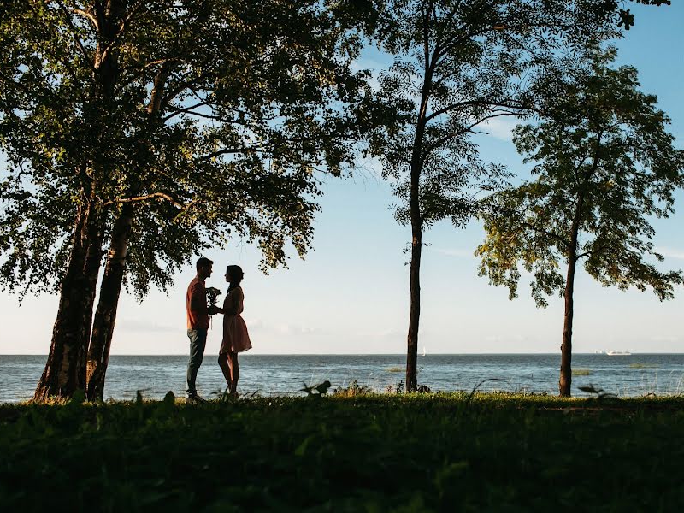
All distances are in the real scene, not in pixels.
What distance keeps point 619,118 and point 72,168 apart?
53.0ft

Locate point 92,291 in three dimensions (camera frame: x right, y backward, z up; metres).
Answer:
(-5.62, -15.02, -0.80)

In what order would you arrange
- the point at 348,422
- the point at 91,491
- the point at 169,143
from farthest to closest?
1. the point at 169,143
2. the point at 348,422
3. the point at 91,491

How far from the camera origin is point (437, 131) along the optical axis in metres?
17.7

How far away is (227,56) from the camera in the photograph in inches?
548

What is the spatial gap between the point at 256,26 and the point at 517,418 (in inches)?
425

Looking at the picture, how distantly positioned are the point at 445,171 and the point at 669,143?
7797 millimetres

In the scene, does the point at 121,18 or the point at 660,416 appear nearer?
the point at 660,416

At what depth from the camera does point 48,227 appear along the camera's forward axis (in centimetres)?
1702

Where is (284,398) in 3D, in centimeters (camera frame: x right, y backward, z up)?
(-90, -1035, -222)

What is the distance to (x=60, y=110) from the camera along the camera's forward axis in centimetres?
1277

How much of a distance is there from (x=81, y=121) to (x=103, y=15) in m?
4.25

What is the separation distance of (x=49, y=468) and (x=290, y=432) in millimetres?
1299

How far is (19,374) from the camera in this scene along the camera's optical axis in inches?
3171

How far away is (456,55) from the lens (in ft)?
56.8

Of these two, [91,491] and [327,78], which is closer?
[91,491]

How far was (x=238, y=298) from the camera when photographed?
38.8 ft

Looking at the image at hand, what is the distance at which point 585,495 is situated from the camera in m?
3.23

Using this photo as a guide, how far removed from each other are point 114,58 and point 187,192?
155 inches

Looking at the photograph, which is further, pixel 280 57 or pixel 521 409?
pixel 280 57

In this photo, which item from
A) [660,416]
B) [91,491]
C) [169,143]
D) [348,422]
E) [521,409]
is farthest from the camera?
[169,143]

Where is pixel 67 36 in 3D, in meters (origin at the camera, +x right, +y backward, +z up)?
(-6.43, -15.64, 5.17)

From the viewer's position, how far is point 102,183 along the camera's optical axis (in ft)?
42.6
